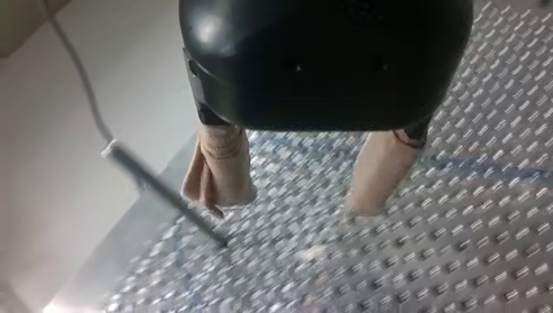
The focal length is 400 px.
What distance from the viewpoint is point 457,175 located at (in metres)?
0.337

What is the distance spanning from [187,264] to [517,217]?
10.96 inches

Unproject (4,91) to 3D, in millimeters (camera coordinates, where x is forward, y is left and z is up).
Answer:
(1636, 1141, 317)

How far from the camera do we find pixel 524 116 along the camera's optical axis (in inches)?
13.79

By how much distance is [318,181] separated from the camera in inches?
14.62

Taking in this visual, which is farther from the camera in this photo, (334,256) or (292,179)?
(292,179)

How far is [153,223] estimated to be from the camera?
15.75 inches

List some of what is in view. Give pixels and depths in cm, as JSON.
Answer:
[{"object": "slim post", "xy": [163, 189], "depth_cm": 28.7}]

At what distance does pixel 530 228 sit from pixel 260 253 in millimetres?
214

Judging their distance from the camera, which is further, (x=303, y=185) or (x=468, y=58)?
(x=468, y=58)

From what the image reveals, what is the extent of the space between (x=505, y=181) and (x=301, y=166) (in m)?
0.174

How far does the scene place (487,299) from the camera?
28.1 centimetres

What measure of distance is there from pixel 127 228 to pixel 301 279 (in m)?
0.194

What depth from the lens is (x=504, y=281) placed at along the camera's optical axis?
285mm

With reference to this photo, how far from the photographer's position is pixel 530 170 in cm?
32.3

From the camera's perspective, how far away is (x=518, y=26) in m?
0.408

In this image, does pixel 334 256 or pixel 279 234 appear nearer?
pixel 334 256

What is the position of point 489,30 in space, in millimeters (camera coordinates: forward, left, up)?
(416, -218, 144)
